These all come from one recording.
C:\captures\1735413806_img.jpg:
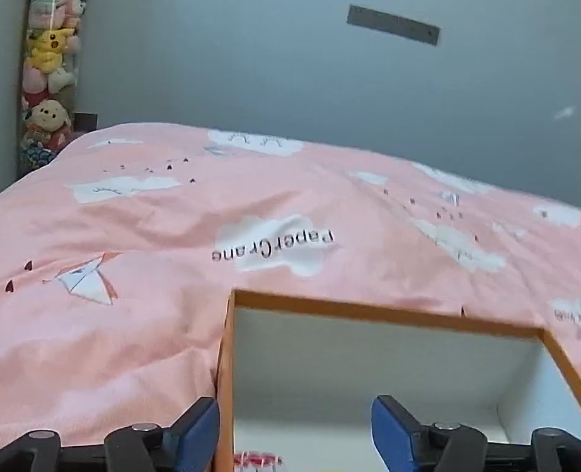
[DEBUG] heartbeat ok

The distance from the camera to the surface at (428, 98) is 2.12 metres.
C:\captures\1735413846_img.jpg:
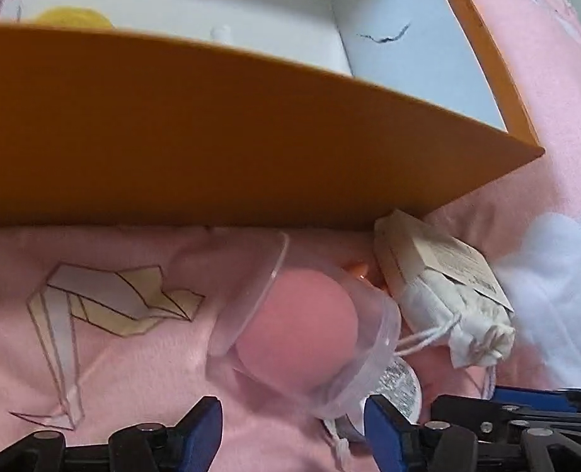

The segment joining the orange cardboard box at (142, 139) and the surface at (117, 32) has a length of 0.05 metres.
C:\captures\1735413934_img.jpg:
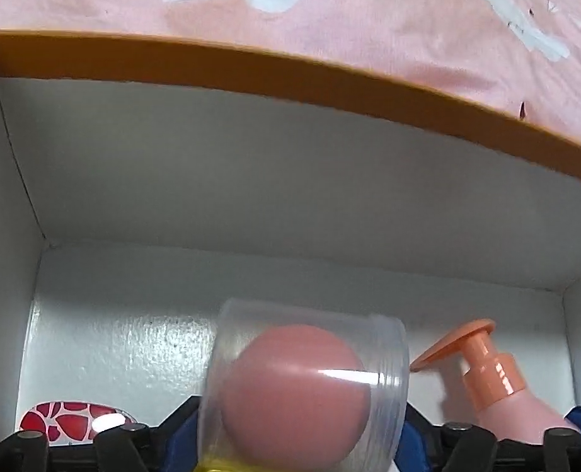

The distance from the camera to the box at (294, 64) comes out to 0.13 metres.
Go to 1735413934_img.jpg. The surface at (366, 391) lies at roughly 0.12 metres from the camera.
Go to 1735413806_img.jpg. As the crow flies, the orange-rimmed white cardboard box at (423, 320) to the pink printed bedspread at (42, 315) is 0.35 metres.
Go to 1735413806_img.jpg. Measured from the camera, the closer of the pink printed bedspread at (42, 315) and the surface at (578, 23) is the pink printed bedspread at (42, 315).
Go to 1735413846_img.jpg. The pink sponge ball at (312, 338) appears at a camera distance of 0.18 metres.
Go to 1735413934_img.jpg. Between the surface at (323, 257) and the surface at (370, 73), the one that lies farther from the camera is the surface at (323, 257).
